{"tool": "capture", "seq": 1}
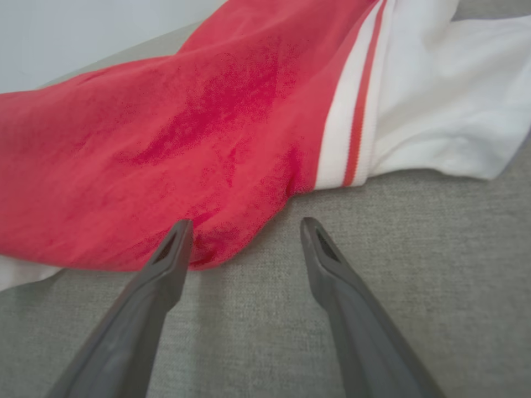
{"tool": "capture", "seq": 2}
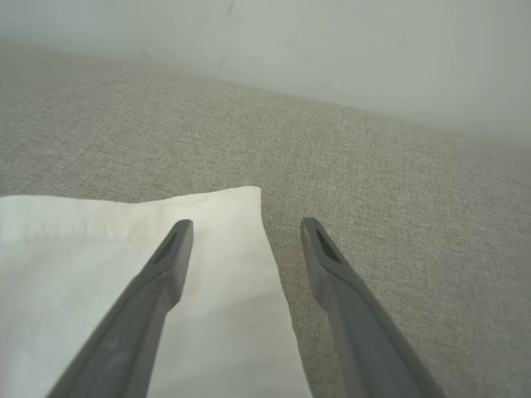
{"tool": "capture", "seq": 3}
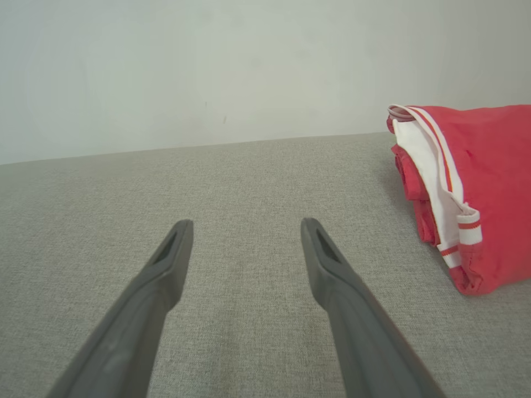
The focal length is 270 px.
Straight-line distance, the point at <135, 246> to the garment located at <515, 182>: 30.5 centimeters.
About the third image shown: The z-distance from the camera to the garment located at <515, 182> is 19.9 centimeters.
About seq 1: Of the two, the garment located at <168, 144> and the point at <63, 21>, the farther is the point at <63, 21>.
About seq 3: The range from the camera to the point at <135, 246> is 23.5 centimeters.
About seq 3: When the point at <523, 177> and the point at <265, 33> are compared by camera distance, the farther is the point at <265, 33>.
